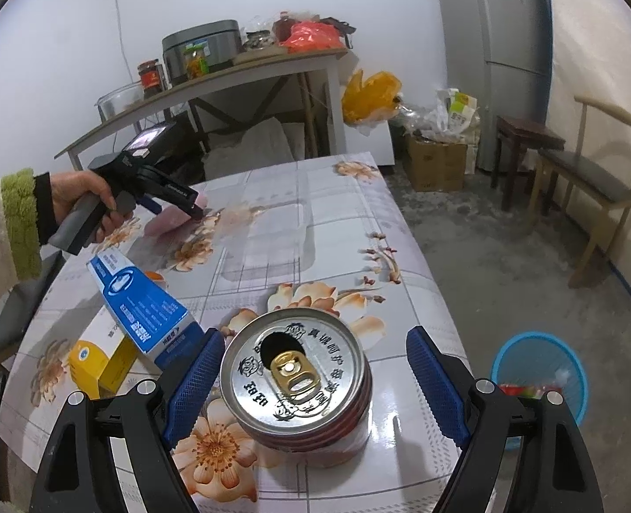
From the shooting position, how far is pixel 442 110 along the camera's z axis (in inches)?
58.90

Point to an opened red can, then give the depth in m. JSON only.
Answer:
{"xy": [297, 381], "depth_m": 0.094}

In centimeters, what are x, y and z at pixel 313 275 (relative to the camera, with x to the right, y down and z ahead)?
(-0.2, 1.8, 26.5)

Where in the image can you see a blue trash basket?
(538, 377)

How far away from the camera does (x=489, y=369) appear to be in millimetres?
568

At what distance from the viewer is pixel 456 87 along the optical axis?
56.11 inches

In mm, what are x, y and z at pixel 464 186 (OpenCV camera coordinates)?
(837, -399, 1321)

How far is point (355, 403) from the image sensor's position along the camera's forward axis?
8.6cm

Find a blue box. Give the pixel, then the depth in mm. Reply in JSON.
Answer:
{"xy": [142, 303], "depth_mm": 177}

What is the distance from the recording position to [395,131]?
1452 millimetres

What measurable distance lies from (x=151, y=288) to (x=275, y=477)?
0.17 m

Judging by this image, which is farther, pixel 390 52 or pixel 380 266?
pixel 390 52

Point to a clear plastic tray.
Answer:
(270, 237)

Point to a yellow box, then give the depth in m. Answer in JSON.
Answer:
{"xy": [98, 359], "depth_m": 0.171}

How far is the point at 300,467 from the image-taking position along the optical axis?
0.425ft

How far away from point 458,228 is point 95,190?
118.6 cm

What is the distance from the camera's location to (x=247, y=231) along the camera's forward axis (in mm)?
353

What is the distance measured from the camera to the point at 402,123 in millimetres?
1382

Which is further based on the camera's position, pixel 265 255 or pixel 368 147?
pixel 368 147

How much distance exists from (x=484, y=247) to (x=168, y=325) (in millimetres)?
1098

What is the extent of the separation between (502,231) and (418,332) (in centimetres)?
119.3

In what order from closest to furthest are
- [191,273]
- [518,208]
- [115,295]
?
[115,295]
[191,273]
[518,208]
